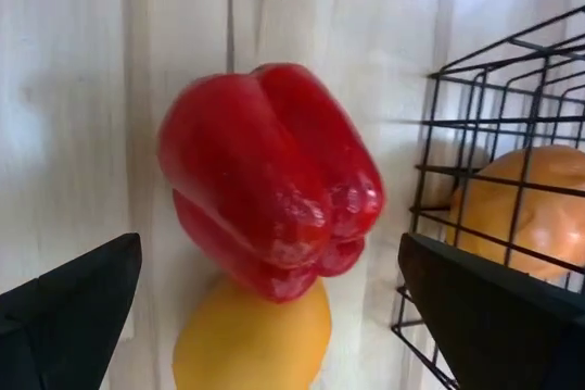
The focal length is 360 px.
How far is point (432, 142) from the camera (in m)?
0.206
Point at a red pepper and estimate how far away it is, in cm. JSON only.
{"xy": [269, 177], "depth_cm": 9.3}
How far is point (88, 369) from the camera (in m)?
0.078
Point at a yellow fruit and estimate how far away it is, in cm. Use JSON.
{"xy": [252, 336], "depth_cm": 12.8}
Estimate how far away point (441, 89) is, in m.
0.201
